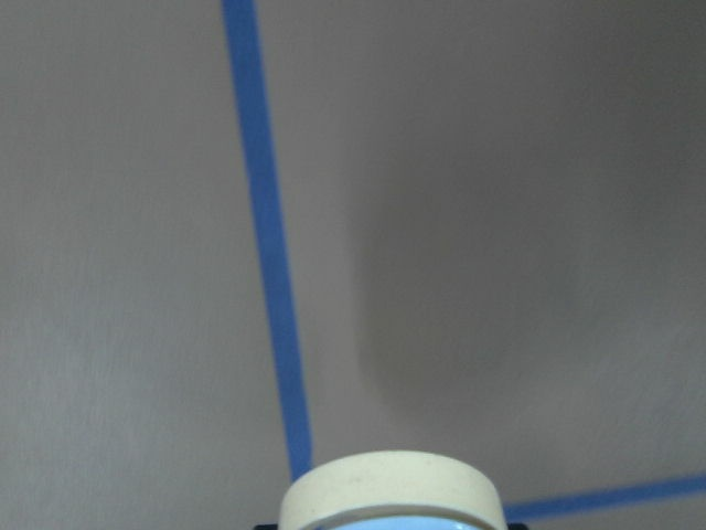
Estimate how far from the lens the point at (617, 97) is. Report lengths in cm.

About 17.6 centimetres from the camera.

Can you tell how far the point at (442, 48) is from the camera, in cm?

The camera is 16.7 centimetres from the point at (442, 48).

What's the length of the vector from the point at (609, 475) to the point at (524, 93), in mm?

Roughly 170 millimetres.

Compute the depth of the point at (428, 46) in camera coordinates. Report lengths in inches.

It's roughly 6.6 inches from the lens.

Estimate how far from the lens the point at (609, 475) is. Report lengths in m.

Estimated at 0.227 metres.

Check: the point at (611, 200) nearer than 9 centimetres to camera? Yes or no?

no

